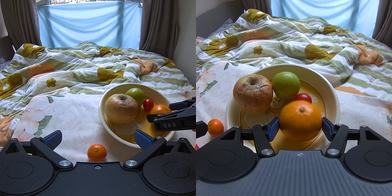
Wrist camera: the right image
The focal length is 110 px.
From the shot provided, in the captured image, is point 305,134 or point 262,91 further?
point 262,91

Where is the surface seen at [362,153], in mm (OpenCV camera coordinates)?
(38, 32, 49)

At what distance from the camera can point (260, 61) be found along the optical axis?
1.950 ft

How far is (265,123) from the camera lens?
0.620ft

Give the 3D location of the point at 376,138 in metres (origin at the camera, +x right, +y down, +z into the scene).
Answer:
(0.061, 0.032, 0.064)

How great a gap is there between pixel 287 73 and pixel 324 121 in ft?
0.356

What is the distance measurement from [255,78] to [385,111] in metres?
0.274

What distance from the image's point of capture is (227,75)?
281 mm

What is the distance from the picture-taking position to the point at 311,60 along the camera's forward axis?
0.561m

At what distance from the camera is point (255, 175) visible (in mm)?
40

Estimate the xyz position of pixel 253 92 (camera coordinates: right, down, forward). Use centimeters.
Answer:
(-5.9, -0.8, 15.6)

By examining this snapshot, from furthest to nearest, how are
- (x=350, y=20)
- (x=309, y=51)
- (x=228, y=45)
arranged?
1. (x=350, y=20)
2. (x=228, y=45)
3. (x=309, y=51)

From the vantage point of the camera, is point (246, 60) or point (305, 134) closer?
point (305, 134)

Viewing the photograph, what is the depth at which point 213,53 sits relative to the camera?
688 millimetres

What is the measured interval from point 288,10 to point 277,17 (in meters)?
0.262

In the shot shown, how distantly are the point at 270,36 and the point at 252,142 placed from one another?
0.767 m

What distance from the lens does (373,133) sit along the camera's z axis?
0.228 ft

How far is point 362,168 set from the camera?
0.128 ft

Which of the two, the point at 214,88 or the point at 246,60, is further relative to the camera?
the point at 246,60

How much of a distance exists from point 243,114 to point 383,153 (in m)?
0.214

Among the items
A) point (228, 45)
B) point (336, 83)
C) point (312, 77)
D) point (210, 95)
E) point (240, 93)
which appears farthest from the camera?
point (228, 45)

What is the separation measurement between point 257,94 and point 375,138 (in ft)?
0.494

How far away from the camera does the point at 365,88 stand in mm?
431
